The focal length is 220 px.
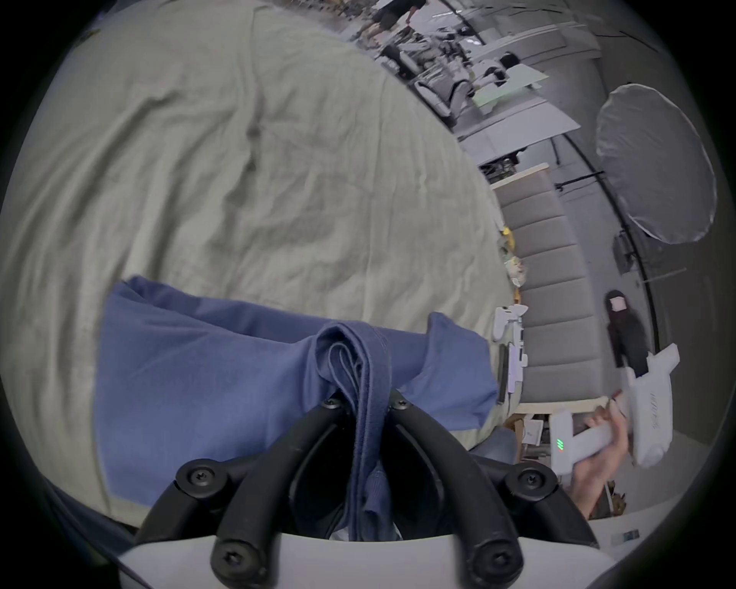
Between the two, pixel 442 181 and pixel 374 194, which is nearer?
pixel 374 194

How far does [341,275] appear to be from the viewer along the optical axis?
0.632 feet

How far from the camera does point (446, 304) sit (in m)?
0.325

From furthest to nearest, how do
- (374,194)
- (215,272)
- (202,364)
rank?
(374,194) > (215,272) > (202,364)

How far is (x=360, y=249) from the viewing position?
216mm

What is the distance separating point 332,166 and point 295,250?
0.384 ft

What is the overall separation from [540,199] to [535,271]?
0.384 m

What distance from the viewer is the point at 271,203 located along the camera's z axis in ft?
0.507

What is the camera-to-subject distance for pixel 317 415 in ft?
0.259

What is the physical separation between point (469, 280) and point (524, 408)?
67.3cm

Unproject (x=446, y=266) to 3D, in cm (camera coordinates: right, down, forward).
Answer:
(13.0, -4.8, 34.8)

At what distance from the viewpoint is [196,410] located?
0.280 feet

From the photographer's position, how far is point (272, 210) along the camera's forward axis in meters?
0.154

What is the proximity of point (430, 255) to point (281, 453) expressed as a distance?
0.310 metres

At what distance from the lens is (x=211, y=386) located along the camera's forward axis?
0.311 ft

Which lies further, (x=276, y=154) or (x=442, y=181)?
(x=442, y=181)

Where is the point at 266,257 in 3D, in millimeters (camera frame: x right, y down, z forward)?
(-74, -27, 146)

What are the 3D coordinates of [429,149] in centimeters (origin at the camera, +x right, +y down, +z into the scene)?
(15.0, -35.8, 44.5)

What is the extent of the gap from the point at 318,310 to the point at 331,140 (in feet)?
0.662

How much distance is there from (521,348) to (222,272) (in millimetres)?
920

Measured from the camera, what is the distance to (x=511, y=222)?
894 mm

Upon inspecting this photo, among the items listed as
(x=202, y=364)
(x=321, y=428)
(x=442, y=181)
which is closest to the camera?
(x=321, y=428)

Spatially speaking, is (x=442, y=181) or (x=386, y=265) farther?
(x=442, y=181)
